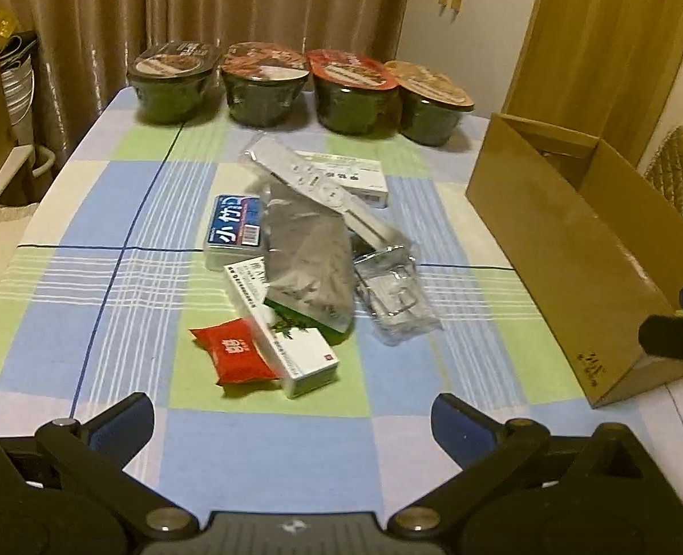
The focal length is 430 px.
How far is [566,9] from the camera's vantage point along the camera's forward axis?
654mm

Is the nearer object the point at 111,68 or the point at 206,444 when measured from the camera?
the point at 206,444

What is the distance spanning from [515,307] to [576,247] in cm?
9.6

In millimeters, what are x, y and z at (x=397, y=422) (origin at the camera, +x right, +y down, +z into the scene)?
(44, 108, 305)

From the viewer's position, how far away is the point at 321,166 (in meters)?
0.505

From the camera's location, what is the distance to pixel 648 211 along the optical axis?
46.0 centimetres

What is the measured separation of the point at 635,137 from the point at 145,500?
1.248m

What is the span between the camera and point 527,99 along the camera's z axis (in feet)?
2.630

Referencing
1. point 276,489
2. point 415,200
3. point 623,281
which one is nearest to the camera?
point 276,489

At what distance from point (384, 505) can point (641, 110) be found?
3.677 ft

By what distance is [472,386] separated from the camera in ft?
1.122

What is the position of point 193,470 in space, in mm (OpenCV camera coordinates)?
(-95, 127, 246)

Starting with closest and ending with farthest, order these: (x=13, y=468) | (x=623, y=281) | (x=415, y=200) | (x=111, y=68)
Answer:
(x=13, y=468), (x=623, y=281), (x=415, y=200), (x=111, y=68)

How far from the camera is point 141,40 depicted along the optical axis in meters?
1.214

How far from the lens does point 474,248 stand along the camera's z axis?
1.587 ft

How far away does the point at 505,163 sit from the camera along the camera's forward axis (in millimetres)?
468

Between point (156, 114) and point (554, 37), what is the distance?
0.778 m

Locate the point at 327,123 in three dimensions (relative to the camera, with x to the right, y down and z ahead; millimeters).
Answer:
(-18, -238, 628)

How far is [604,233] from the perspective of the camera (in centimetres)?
32.6

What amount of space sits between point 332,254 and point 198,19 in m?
1.358

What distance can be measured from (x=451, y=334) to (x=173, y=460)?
25.8cm

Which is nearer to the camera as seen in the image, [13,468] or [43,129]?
[13,468]

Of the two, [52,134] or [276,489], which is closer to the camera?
[276,489]
